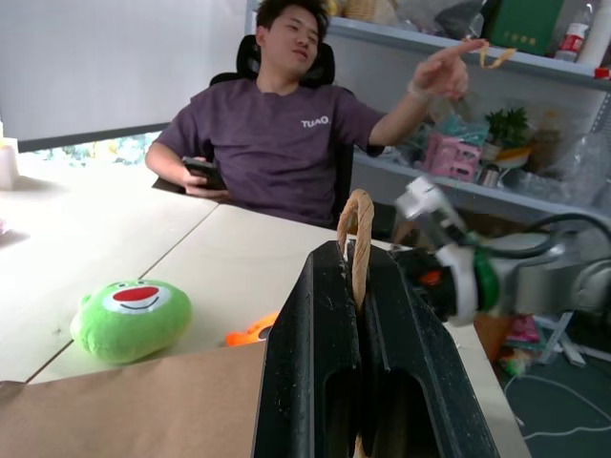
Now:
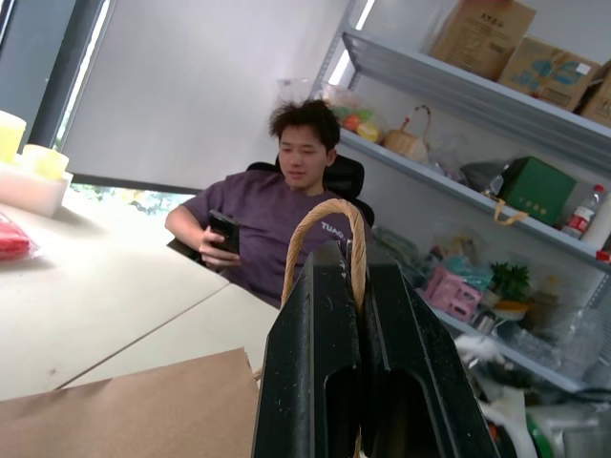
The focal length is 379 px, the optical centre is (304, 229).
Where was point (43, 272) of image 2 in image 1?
[18, 244]
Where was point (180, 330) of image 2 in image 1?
[178, 261]
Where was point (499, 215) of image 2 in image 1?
[485, 59]
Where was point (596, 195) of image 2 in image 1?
[588, 4]
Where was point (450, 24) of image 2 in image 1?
out of view
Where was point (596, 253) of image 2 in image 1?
[594, 71]
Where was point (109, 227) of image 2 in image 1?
[79, 184]
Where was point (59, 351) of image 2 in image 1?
[58, 312]
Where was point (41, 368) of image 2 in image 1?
[44, 331]
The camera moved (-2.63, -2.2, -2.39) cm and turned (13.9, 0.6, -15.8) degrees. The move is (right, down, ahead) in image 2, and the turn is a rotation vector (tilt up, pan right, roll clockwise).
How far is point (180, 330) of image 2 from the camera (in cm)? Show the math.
Same point in image 1: (178, 261)
Lens distortion: small
Without the rotation = (178, 261) rotated by (-13.9, -0.6, 15.8) degrees = (151, 318)
Disparity in x = 151 - 180 = -29 px
Pixels from centre = 151 - 304 = -153 px
Depth = (focal length * move right - pixels from centre * move ahead) / disparity = (379 * (-2.63) - (-153) * (-2.39)) / (-29) = (-996.77 - 365.67) / (-29) = -1362.44 / (-29) = 47.0 cm
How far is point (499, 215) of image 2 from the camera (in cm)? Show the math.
Same point in image 1: (485, 59)
Lens distortion: small
Without the rotation = (485, 59) rotated by (-13.9, -0.6, 15.8) degrees = (495, 210)
Disparity in y = 210 - 215 = -5 px, too small to triangulate
Estimated depth ≈ 142.3 cm
